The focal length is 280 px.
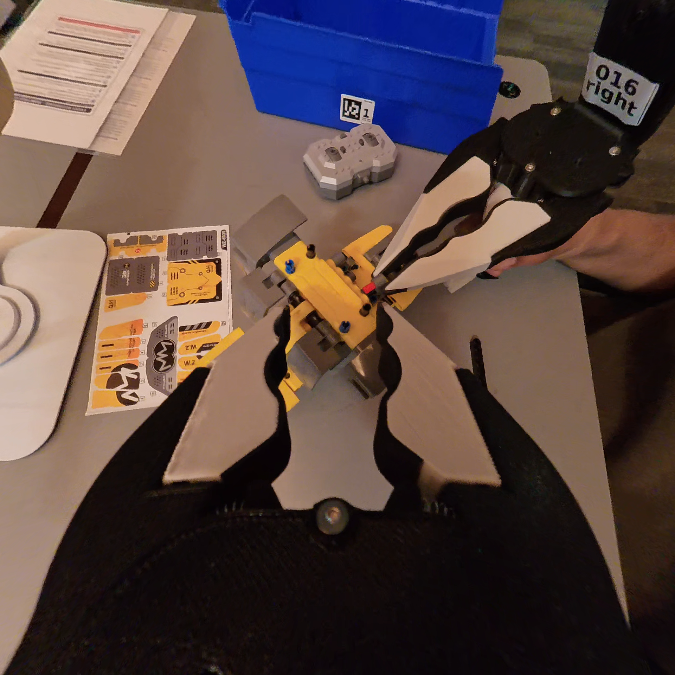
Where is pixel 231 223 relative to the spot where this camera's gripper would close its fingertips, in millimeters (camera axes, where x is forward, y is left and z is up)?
(167, 120, 114)

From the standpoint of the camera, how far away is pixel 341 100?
0.332 m

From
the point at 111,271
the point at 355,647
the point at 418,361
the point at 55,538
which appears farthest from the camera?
the point at 111,271

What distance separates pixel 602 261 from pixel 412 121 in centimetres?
25.4

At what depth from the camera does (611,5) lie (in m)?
0.125

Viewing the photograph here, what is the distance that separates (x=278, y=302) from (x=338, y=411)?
0.453ft

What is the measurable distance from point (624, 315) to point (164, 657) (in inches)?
18.27

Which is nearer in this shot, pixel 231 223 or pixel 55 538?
pixel 55 538

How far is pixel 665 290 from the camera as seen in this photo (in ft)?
1.010

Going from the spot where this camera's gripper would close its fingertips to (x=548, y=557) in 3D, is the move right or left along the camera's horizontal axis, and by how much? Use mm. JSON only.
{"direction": "right", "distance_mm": 37}

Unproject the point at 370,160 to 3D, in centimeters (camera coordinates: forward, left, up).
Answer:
(31.5, -3.7, 19.8)

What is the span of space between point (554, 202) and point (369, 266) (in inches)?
4.79

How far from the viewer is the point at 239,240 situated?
0.173 metres

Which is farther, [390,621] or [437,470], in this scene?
[437,470]

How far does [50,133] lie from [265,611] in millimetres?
535

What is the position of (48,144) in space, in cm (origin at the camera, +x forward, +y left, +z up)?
(33.8, 34.5, 23.0)

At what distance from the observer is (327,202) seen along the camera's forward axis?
33.6 cm

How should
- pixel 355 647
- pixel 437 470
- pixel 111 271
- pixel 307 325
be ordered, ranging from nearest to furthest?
pixel 355 647
pixel 437 470
pixel 307 325
pixel 111 271

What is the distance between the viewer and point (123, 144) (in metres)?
0.345

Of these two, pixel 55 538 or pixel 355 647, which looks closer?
pixel 355 647

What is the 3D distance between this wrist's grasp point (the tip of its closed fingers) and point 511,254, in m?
0.109

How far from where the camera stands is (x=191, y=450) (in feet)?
0.221

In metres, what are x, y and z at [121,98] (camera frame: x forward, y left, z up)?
(0.366, 0.279, 0.308)

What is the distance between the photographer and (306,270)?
0.558 ft

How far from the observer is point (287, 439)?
0.074m

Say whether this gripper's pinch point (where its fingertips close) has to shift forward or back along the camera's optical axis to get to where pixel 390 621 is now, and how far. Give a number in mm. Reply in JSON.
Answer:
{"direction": "back", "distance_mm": 112}

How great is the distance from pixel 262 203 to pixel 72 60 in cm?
34.9
